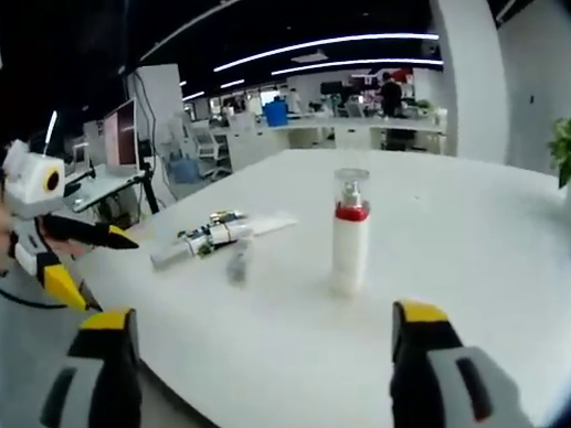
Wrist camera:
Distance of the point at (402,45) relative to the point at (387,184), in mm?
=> 5746 millimetres
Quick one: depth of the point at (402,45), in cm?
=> 393.6 centimetres
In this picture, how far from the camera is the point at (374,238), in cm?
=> 41.0 centimetres
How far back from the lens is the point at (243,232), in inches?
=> 17.8 inches
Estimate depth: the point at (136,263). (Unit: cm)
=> 41.0 centimetres
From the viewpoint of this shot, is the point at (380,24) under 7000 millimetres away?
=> yes
